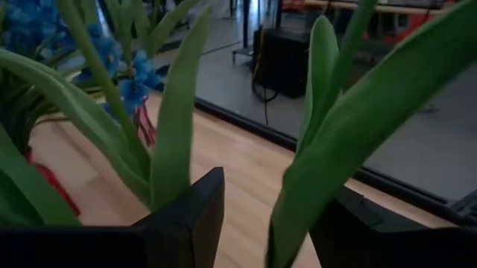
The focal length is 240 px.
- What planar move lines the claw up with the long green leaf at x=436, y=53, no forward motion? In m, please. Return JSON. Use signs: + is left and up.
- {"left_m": -0.035, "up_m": 0.054}
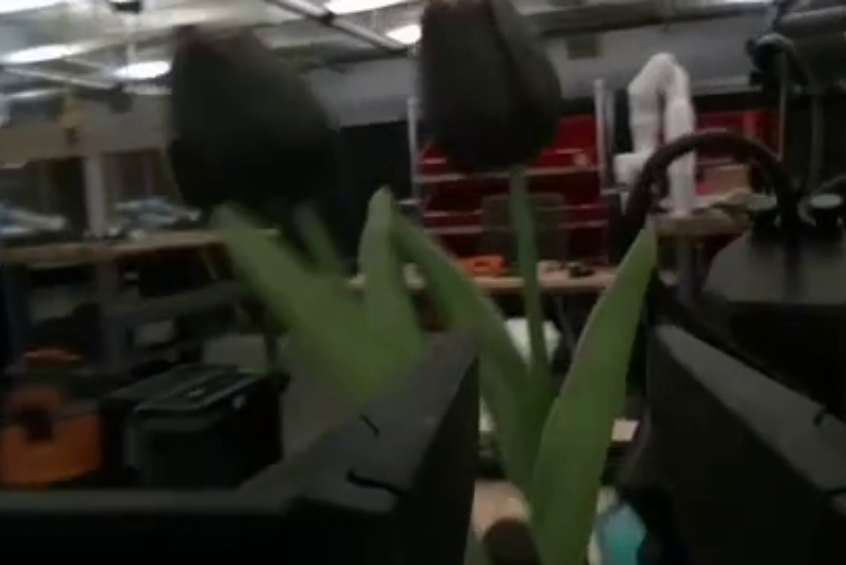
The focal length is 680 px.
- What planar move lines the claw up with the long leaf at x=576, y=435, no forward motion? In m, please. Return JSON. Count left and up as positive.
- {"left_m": -0.006, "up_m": -0.047}
